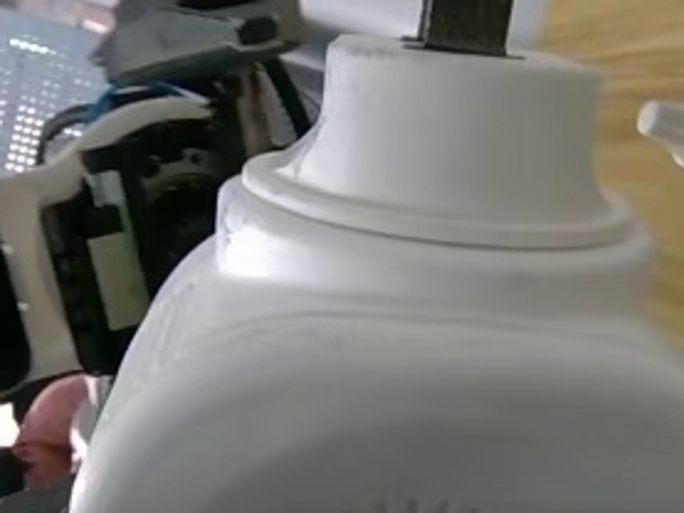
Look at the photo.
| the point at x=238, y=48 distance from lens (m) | 0.196 |
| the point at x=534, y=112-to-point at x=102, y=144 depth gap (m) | 0.134 |
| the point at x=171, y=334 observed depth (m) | 0.078 |
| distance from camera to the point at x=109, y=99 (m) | 0.222 |
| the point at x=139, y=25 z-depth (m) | 0.211 |
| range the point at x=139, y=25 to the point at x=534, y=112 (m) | 0.155 |
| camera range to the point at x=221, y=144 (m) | 0.213 |
